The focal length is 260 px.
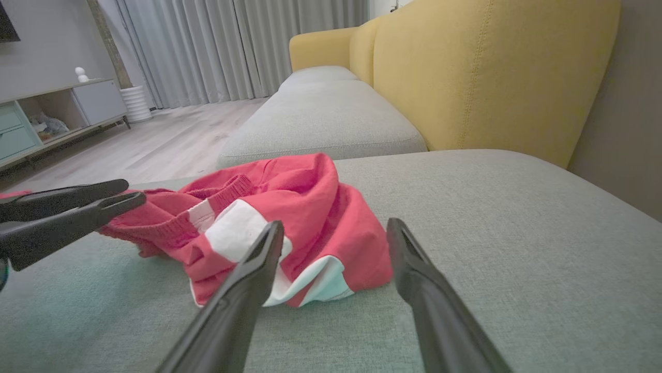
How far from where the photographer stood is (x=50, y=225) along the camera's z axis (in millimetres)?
148

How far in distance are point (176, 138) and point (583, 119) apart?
2.446m

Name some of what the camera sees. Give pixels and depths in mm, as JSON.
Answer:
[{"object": "grey cushion", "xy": [491, 232], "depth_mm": 248}, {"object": "yellow backrest", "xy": [491, 77], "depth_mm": 496}, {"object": "crumpled red-and-white garment", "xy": [290, 191], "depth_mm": 213}]

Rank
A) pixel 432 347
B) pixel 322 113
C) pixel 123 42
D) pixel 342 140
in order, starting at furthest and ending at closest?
pixel 123 42
pixel 322 113
pixel 342 140
pixel 432 347

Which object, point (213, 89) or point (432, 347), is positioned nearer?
point (432, 347)

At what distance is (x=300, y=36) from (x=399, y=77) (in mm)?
2239

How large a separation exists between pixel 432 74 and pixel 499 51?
0.636 ft

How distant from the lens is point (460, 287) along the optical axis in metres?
0.200

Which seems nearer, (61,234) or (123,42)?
(61,234)

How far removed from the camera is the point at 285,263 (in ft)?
0.596

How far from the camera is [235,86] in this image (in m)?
3.393

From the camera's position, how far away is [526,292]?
0.629ft

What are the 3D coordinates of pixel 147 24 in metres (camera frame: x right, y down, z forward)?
(-2.238, -2.226, 2.987)

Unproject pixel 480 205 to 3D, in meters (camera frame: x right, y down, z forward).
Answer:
(0.168, -0.002, 0.286)

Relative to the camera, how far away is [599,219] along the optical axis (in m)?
0.257

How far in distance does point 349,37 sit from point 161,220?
9.093 ft

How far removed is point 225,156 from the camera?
2.124ft

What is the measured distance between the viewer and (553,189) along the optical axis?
0.311 metres
